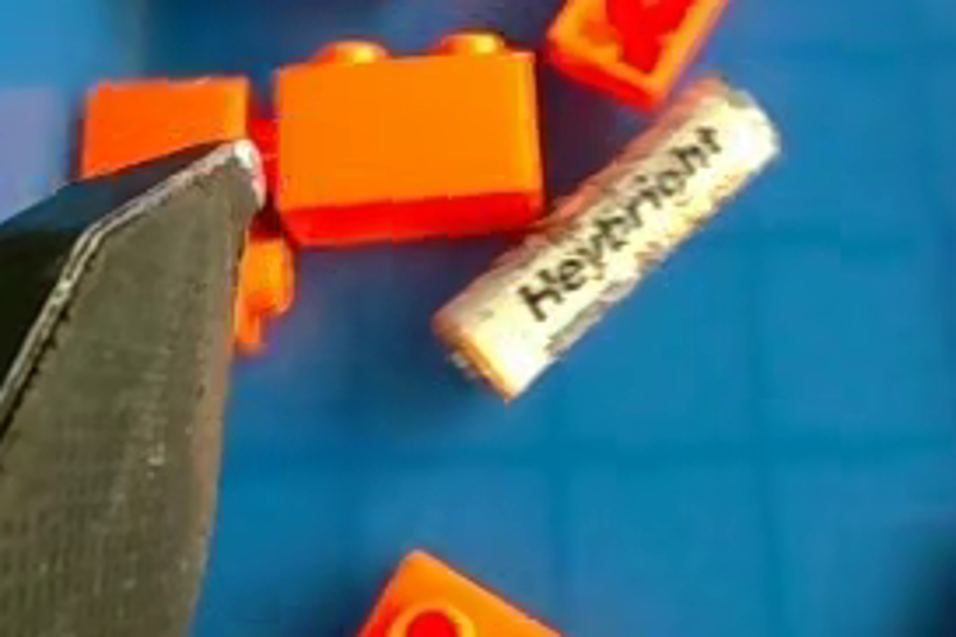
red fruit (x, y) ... no red fruit in view
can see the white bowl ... no
